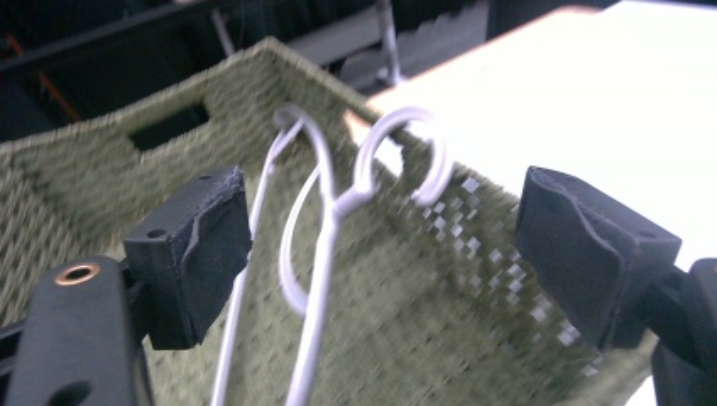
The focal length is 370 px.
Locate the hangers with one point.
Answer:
(325,220)

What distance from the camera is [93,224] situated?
36.8 cm

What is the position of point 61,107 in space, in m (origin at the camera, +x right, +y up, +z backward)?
(-1.159, 0.375, -1.420)

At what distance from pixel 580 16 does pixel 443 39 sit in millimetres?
1915

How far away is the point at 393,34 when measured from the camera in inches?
71.41

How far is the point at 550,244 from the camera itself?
3.54 inches

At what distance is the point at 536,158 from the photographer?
347 mm

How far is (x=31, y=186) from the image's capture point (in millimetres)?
322

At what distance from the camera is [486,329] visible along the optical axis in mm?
229

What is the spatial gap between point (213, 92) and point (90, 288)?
34.3 cm

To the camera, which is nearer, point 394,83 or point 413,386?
point 413,386

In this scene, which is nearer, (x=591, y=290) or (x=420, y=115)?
(x=591, y=290)

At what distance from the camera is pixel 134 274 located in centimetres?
7.0

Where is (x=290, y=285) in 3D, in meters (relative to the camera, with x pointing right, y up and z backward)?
(-0.052, -0.062, -0.278)

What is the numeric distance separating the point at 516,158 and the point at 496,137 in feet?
0.131

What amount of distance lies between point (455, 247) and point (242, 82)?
280mm

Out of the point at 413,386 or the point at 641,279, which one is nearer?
the point at 641,279

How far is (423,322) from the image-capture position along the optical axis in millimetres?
242
